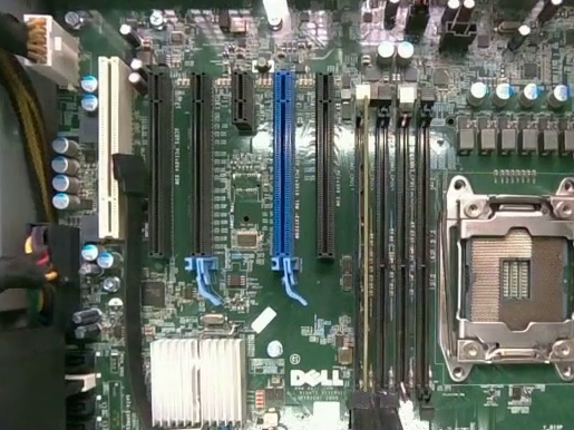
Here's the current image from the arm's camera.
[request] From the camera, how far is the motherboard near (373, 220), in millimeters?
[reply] 220mm
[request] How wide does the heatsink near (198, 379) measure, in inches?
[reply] 1.8in
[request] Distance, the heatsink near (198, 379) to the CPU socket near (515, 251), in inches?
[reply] 6.7in
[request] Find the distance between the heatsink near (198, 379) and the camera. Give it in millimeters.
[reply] 215mm
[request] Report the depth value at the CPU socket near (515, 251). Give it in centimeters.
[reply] 22.0cm
